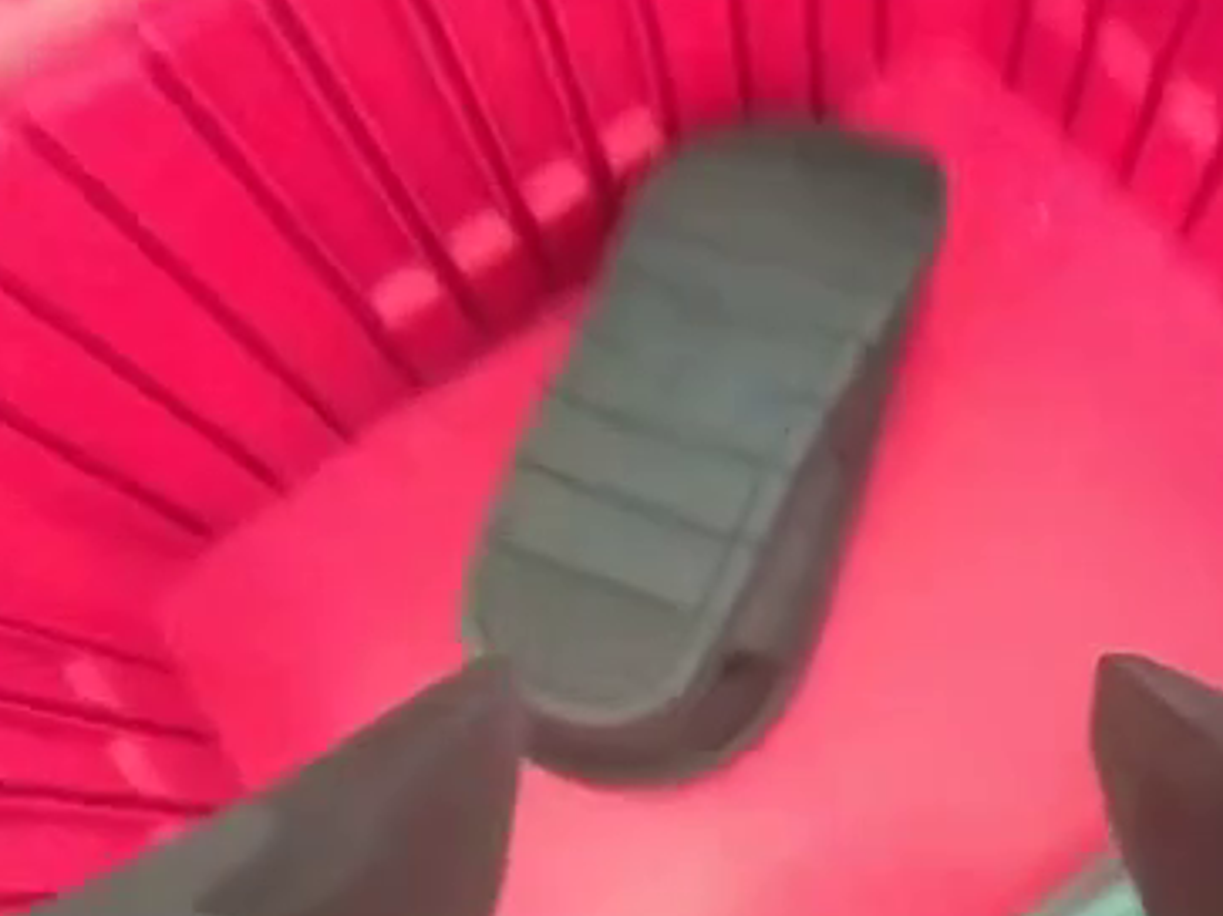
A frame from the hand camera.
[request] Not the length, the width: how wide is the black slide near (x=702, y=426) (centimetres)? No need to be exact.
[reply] 10 centimetres or so.
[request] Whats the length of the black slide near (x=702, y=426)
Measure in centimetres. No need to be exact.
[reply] It measures roughly 21 centimetres.
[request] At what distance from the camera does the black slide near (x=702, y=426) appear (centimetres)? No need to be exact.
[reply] Somewhere near 31 centimetres.
